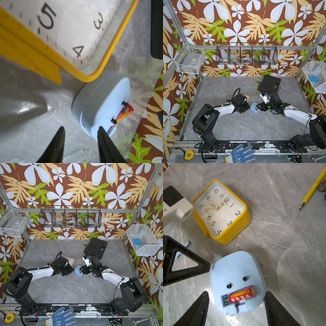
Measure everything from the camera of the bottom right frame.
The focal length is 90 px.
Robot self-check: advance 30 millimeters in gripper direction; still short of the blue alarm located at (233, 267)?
yes
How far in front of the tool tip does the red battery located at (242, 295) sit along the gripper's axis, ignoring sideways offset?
Depth-wise, along the approach, the red battery located at (242, 295) lies in front of the fingers by 2.6 centimeters.
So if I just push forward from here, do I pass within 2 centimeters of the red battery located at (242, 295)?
no
